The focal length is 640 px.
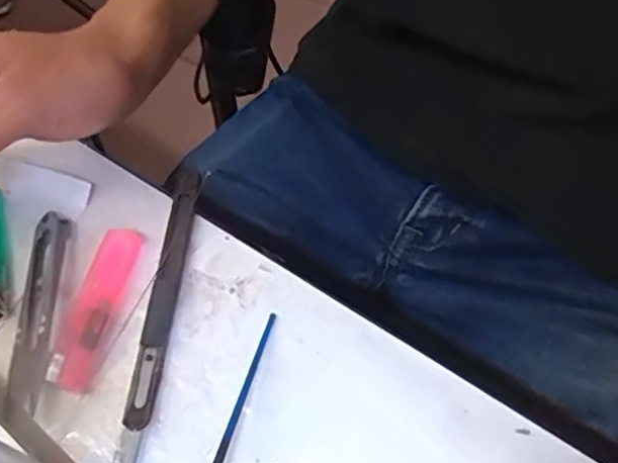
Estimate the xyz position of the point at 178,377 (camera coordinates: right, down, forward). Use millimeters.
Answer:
(-55, 62, 275)

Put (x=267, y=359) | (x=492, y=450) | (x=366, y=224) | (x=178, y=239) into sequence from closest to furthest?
(x=492, y=450)
(x=267, y=359)
(x=178, y=239)
(x=366, y=224)

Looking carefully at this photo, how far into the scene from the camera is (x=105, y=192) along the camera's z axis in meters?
0.34

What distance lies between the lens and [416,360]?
10.45 inches

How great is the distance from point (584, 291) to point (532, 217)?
5.5cm

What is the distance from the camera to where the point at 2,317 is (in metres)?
0.30

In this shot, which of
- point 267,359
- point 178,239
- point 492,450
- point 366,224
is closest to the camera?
point 492,450

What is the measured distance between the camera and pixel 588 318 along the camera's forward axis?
39.2 cm

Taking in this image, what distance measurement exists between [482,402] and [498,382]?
16.6 centimetres

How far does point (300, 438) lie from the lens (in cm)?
25.3

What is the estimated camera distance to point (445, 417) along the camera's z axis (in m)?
0.25

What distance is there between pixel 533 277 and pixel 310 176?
0.16 metres

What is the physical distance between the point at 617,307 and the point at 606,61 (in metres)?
0.16

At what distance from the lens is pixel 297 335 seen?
27.8cm

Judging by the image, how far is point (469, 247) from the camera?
0.41 metres

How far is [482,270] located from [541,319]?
0.05m

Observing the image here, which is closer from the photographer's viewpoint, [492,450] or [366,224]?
[492,450]

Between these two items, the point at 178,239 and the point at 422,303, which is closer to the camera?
the point at 178,239

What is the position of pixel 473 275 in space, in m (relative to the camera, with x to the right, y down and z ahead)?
(0.106, 0.028, 0.413)

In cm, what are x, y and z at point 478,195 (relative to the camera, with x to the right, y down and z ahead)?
(10.6, -2.2, 39.9)

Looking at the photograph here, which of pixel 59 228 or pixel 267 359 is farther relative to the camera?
pixel 59 228

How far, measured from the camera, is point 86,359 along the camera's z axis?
279 millimetres

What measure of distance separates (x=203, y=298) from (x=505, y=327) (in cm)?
21.3
